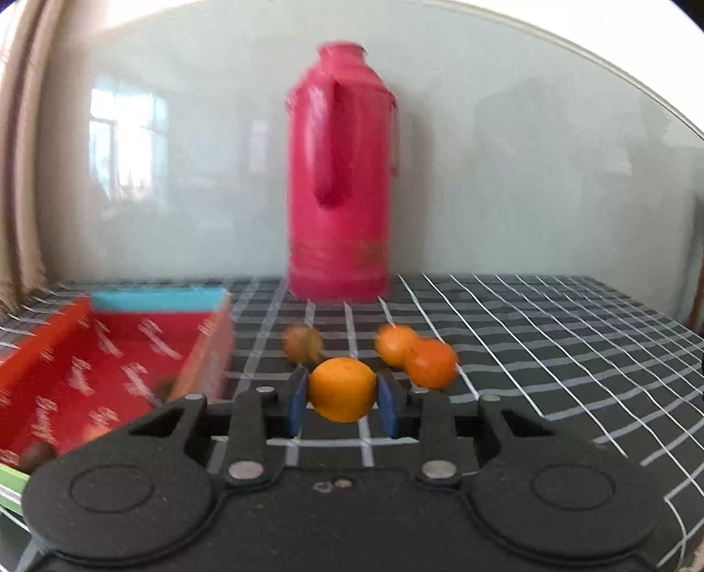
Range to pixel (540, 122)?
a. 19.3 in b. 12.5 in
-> a
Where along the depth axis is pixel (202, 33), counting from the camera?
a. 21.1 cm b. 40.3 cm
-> b
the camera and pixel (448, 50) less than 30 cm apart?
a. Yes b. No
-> b
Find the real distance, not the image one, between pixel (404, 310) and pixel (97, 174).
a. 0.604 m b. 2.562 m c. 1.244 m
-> a
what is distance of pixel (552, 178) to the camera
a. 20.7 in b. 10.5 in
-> a
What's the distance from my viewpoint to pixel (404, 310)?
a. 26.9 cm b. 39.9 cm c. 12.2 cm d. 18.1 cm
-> b
